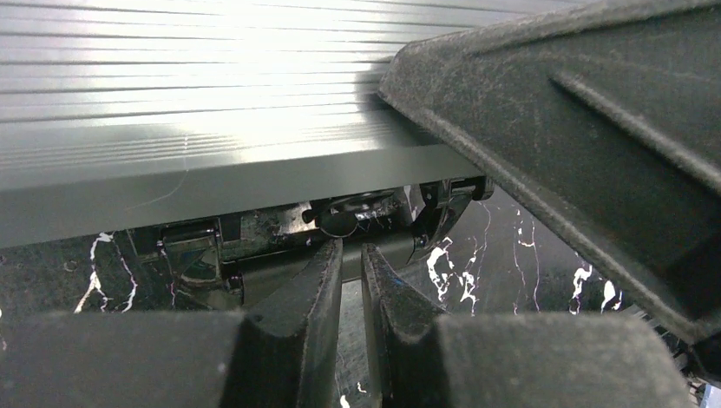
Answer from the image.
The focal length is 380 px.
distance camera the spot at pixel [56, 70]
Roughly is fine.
The spot at pixel [56, 70] sits about 6 centimetres away.
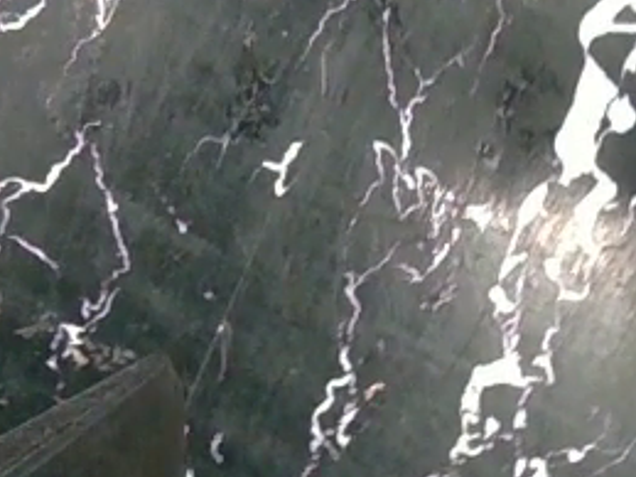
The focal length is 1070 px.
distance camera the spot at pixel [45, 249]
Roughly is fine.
The spot at pixel [45, 249] sits about 33 centimetres away.
